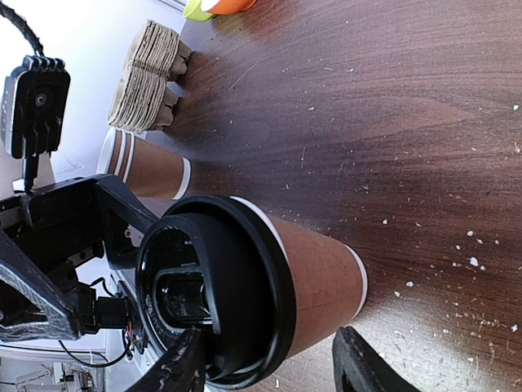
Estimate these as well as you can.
- If you slide a sheet of paper down over the printed photo from its top edge, which of the cup located at (152,171) or the black lid located at (213,273) gets hidden first?
A) the black lid
B) the cup
- B
- If the black lid located at (213,273) is ranked as less distant from the camera than the cup located at (152,171), is that ranking wrong or correct?
A) correct
B) wrong
- A
- Moving the cup located at (152,171) which way, right or left, would make it less off-centre in the picture?
A) left
B) right
- B
- Sorting items by how far they are from the camera, farthest first, does the black lid located at (213,273) come after the cup located at (152,171)?
A) yes
B) no
- A
